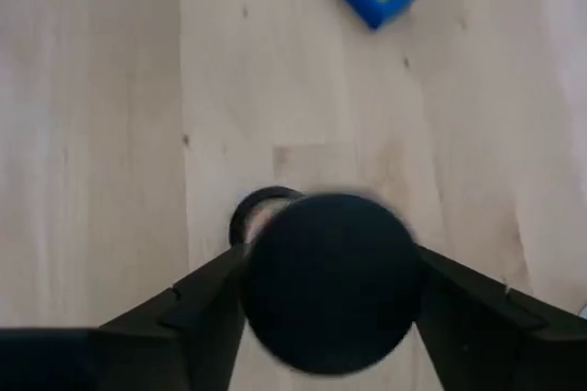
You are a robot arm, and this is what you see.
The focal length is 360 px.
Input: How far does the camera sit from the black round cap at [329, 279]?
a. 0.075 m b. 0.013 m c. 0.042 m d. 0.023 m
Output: a.
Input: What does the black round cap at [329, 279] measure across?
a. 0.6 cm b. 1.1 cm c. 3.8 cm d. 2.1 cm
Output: c.
